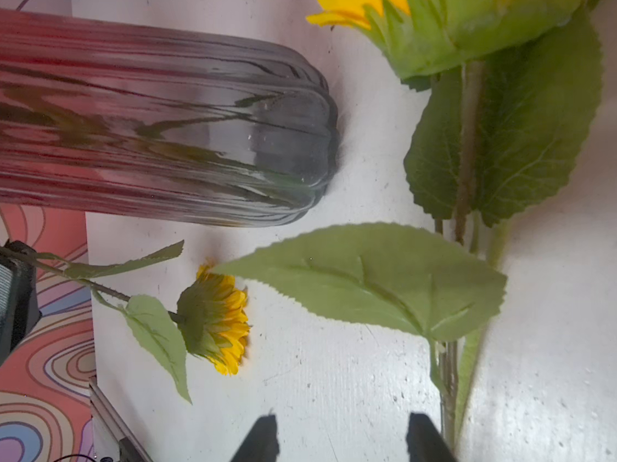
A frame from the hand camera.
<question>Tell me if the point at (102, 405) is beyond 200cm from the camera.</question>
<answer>no</answer>
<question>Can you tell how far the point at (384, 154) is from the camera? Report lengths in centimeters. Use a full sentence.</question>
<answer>Measured from the camera, the point at (384, 154) is 20.0cm away.</answer>
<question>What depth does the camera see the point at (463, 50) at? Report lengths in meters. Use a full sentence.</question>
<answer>The point at (463, 50) lies at roughly 0.104m from the camera.</answer>
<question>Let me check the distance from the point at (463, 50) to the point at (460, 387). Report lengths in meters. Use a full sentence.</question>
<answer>The point at (463, 50) and the point at (460, 387) sit about 0.143m from each other.</answer>
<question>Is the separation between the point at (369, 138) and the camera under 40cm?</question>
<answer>yes</answer>
